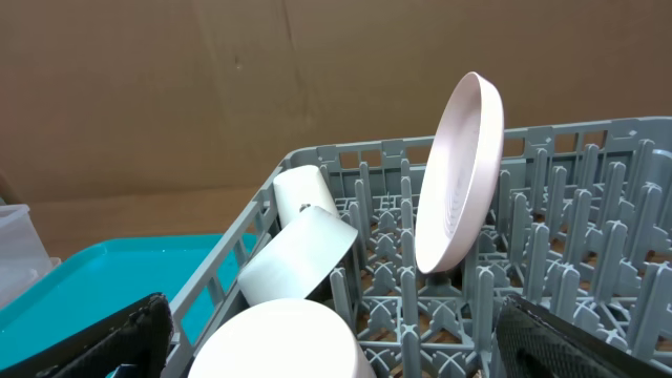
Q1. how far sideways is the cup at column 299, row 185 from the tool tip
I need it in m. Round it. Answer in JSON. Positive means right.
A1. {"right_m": -0.04}

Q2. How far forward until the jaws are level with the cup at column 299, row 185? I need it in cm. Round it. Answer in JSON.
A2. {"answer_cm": 28}

